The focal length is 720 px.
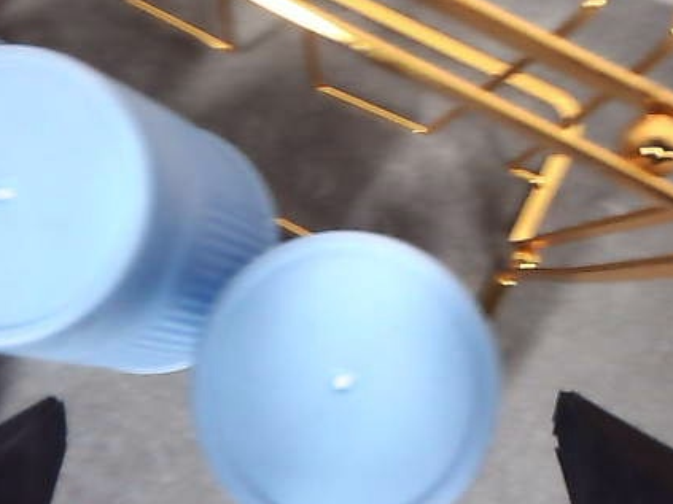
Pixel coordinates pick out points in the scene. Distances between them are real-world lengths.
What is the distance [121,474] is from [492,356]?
0.19 meters

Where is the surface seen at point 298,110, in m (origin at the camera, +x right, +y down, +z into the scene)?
(-0.015, -0.055, 0.277)

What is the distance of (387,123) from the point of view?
277 millimetres

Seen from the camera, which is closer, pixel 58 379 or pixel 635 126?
pixel 635 126

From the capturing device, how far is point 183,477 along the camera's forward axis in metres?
0.27

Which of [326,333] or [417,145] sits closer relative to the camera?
[326,333]

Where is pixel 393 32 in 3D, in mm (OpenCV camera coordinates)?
(22, -85, 278)

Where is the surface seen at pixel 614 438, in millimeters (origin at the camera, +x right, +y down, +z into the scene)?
(39, 26, 104)

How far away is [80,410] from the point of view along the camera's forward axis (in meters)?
0.27

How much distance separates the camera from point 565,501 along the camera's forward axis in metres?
0.27

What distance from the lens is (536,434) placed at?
274 mm

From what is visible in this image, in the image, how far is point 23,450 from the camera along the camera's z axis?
4.13 inches

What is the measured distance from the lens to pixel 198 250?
0.507ft

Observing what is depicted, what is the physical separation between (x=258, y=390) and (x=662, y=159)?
76mm

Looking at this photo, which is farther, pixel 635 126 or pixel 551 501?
pixel 551 501

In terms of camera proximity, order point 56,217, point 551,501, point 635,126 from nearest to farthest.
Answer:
1. point 635,126
2. point 56,217
3. point 551,501

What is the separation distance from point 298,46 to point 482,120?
77 mm

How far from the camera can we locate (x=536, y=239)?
0.24m

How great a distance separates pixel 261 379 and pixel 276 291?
0.053 feet

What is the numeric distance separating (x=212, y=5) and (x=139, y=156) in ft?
0.55

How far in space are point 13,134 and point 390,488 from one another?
0.09m

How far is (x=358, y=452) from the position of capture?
0.13m

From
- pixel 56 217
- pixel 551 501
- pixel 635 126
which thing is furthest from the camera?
pixel 551 501
